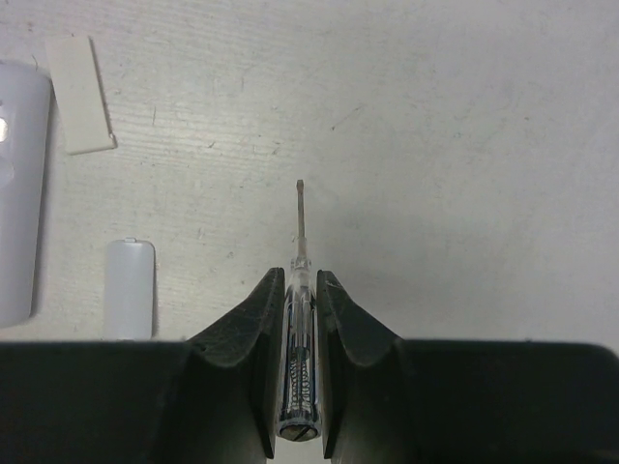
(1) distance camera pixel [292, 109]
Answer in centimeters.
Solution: It's roughly 21.9 centimeters from the lens.
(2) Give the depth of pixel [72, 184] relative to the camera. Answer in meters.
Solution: Pixel [72, 184] sits about 0.215 meters away.
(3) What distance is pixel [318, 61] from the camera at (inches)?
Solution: It's roughly 8.6 inches from the lens.
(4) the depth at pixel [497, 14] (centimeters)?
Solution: Close to 22.2 centimeters.
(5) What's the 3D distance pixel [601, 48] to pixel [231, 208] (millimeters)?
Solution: Around 242 millimeters.
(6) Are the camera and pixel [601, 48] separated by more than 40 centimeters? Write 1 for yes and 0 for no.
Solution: 0
